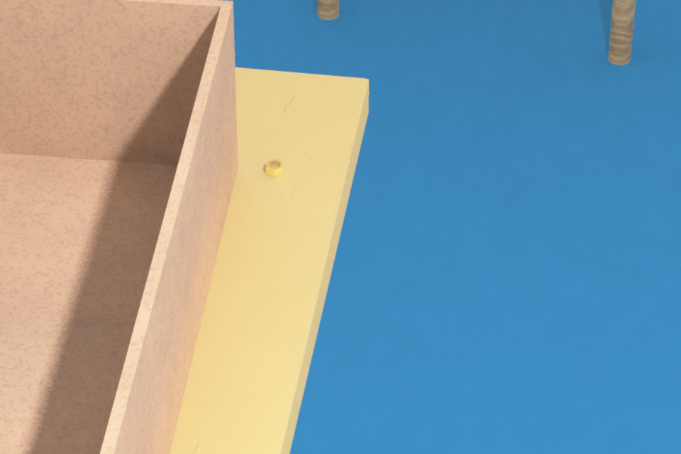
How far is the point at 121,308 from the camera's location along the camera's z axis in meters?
1.376

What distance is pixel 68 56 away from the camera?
1438 millimetres

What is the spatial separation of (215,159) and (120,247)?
8.4 centimetres

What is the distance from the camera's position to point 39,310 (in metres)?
1.375

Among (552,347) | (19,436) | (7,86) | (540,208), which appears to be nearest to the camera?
(19,436)

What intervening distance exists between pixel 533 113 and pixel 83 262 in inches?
64.64

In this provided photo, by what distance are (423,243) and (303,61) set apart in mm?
389

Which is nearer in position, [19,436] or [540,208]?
[19,436]

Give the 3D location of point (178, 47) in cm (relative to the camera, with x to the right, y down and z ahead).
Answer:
(-9.4, -10.4, 142.6)

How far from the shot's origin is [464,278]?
108.28 inches

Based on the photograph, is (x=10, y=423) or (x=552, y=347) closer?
(x=10, y=423)

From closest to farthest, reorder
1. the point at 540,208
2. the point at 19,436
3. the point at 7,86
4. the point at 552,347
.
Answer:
1. the point at 19,436
2. the point at 7,86
3. the point at 552,347
4. the point at 540,208

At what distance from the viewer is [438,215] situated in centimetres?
283.9

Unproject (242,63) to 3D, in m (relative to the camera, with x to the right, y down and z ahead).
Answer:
(-0.122, -0.205, 3.077)

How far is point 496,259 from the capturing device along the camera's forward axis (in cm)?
277.7

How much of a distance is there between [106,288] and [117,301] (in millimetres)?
13

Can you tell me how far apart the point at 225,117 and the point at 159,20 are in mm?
68

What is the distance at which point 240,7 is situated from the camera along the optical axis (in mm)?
3176

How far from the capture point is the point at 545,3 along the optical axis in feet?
10.448

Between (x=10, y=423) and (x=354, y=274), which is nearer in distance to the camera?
(x=10, y=423)

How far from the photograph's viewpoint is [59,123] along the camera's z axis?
4.823 feet

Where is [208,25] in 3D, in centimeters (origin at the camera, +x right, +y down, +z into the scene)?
(-7.6, -11.6, 141.3)

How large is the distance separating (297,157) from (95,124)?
0.124 meters
